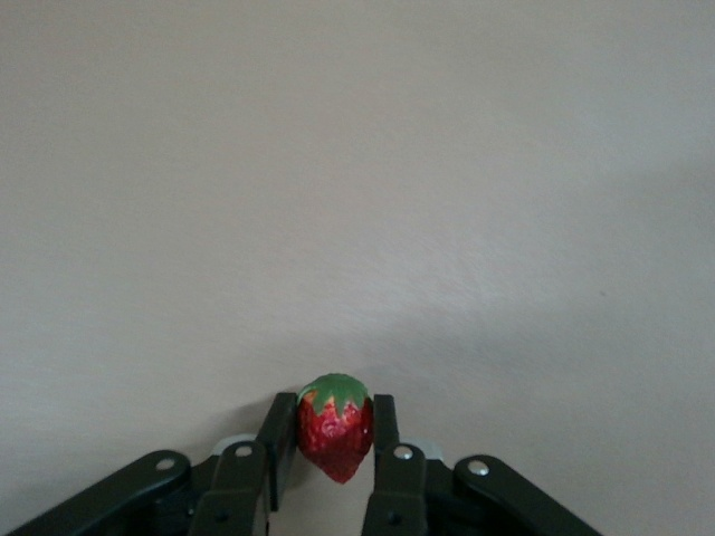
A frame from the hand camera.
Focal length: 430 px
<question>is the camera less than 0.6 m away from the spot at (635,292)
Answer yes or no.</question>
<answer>Yes</answer>
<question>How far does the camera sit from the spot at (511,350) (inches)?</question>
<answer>Roughly 8.8 in from the viewpoint.</answer>
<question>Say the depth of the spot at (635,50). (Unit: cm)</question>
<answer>The camera is 31.3 cm from the spot at (635,50).</answer>
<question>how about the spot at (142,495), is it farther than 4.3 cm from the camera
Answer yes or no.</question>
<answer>Yes</answer>
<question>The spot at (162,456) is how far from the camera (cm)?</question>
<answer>Looks like 11.1 cm.</answer>
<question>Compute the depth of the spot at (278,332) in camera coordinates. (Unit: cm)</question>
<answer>Roughly 19.1 cm from the viewpoint.</answer>
